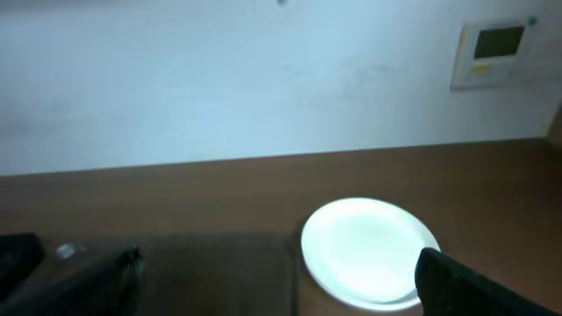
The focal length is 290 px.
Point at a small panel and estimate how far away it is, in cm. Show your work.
Pixel: (496, 48)
Edges: (490, 22), (497, 83)
Span in pixels = sqrt((497 - 490)^2 + (83 - 22)^2) = 61 px
True span ≈ 12.2 cm
Distance from the camera = focal length * true span / span in pixels = 290 * 12.2 / 61 = 58.0 cm
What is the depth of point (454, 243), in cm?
41.5
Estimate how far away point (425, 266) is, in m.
0.089
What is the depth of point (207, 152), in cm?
70.1
